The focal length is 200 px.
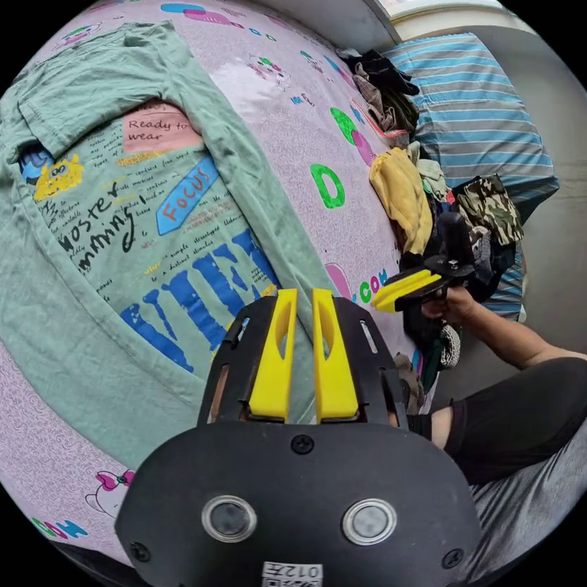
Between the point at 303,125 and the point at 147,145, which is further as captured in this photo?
the point at 303,125

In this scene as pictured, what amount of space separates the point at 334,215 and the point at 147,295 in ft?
0.964

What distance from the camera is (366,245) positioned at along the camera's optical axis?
38.4cm

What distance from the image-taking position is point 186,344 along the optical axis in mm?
152

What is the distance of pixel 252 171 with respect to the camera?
0.650ft

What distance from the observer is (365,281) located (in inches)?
14.46

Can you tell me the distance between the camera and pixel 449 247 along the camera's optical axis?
0.234 metres

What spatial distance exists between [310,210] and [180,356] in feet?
0.815

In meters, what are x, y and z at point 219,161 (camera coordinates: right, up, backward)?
(-0.077, 0.136, -0.170)

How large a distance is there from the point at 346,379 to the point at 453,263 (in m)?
0.278

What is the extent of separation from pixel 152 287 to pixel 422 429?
43.4 cm

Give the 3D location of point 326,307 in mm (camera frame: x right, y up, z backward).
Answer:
(18, -7, -107)

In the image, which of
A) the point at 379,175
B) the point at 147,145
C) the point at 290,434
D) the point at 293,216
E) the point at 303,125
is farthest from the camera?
the point at 379,175

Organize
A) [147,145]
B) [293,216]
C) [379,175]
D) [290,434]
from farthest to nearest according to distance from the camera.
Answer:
[379,175], [293,216], [147,145], [290,434]

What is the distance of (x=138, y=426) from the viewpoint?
10.8 centimetres

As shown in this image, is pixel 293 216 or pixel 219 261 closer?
pixel 219 261

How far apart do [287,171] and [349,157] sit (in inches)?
9.62

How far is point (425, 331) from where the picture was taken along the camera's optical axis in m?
0.528

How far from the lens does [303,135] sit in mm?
289

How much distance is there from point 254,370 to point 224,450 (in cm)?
3.4

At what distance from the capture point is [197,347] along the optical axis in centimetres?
15.7

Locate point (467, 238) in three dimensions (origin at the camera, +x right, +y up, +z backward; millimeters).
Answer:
(242, 76, -207)

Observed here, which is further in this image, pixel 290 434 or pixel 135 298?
pixel 135 298
